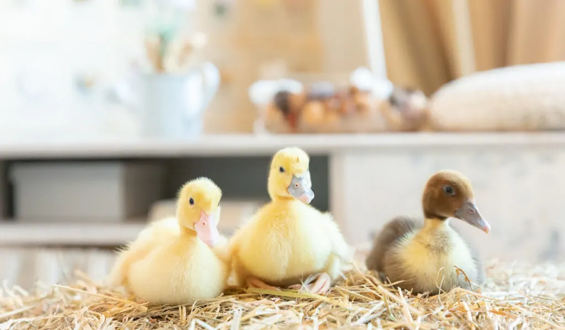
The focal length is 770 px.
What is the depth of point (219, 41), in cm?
152.8
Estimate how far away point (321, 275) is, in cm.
63.3
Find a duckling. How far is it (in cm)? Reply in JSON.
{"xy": [289, 234], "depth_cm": 61.8}
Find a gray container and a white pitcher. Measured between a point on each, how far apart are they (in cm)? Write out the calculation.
Gray container: at (85, 190), depth ≈ 119.3 cm
White pitcher: at (176, 101), depth ≈ 122.8 cm
Difference in the image plane ≈ 19.8 cm
Depth difference = 122.8 − 119.3 = 3.5 cm
Total distance = √(difference in the image plane² + depth difference²) = √(19.8² + 3.5²) = 20.1 cm
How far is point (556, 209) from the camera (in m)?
1.066
